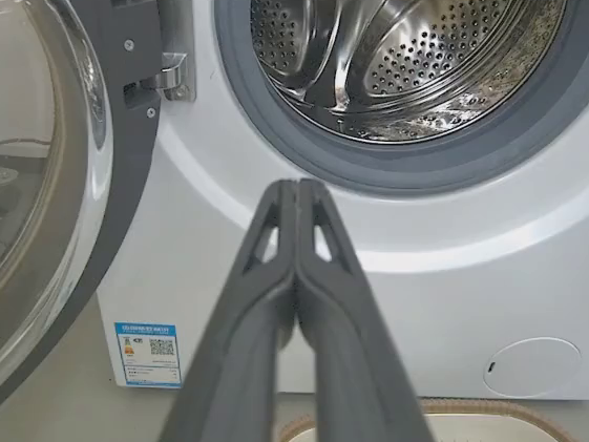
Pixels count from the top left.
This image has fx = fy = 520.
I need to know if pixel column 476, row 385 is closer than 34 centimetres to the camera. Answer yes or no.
no
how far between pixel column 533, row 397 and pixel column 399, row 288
roughly 26.7 centimetres
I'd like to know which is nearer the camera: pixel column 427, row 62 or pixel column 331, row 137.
pixel column 331, row 137
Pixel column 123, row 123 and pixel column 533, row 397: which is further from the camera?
pixel column 533, row 397
